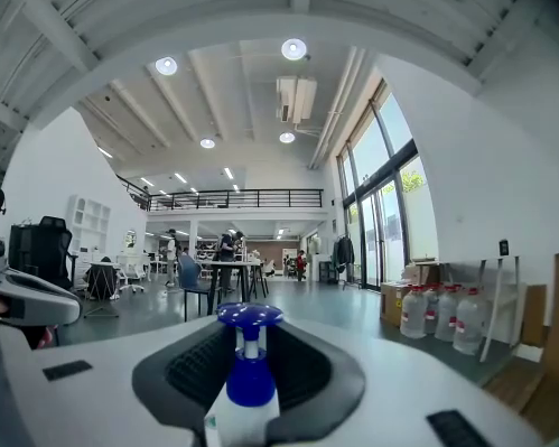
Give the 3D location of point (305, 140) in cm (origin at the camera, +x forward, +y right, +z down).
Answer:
(627.8, 104.7, -320.5)

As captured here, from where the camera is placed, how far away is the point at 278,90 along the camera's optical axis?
3910mm

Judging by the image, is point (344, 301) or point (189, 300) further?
point (344, 301)

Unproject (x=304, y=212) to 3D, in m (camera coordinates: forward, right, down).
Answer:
(6.363, 0.926, -0.422)

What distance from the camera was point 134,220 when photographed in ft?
12.985

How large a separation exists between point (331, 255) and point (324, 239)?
2.934ft

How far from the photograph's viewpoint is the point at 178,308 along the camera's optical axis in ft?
6.821

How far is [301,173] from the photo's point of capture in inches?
268.79

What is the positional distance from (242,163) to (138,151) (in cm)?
537.8

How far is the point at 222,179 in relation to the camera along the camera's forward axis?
22.661 feet

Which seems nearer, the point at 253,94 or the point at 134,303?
the point at 134,303

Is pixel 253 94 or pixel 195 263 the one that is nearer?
pixel 195 263

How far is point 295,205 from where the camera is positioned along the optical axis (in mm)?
6549

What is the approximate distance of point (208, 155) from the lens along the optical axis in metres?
6.724

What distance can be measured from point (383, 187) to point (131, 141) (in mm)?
9438

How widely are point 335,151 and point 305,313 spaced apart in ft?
16.791

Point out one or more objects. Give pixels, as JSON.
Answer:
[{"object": "soap bottle", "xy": [236, 427]}]

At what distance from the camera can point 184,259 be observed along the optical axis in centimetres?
187.0
